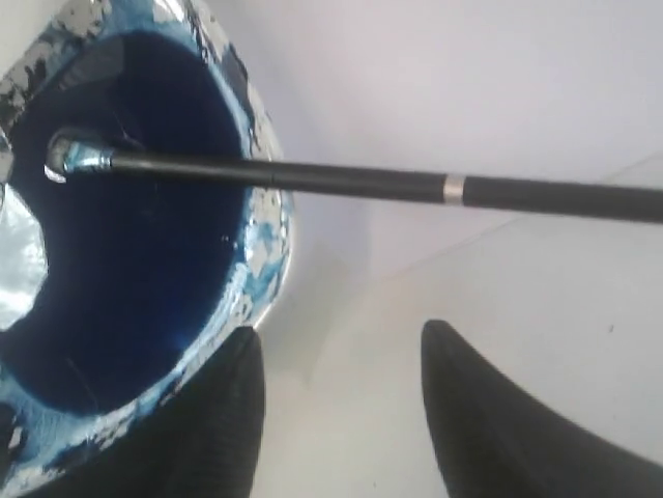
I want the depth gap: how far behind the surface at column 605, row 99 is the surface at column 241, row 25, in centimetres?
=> about 8.8 centimeters
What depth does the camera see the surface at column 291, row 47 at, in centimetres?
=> about 24.8 centimeters
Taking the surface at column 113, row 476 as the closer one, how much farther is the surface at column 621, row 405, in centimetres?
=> about 9.4 centimeters
